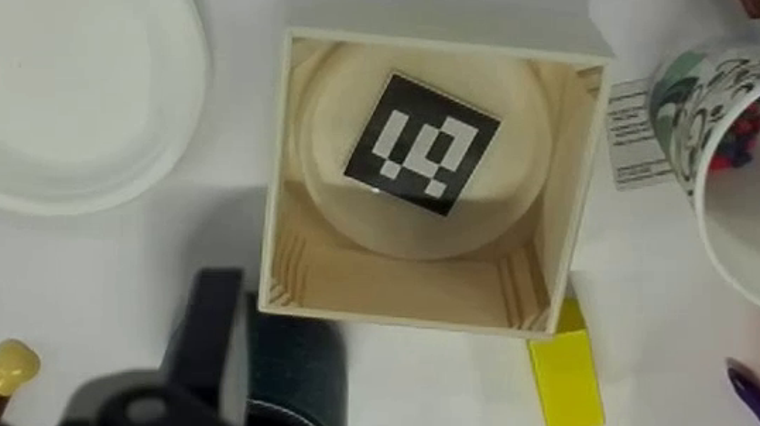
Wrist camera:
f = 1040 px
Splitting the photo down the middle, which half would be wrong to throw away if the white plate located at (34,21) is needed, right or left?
left
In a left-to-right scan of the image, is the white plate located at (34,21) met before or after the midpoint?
before
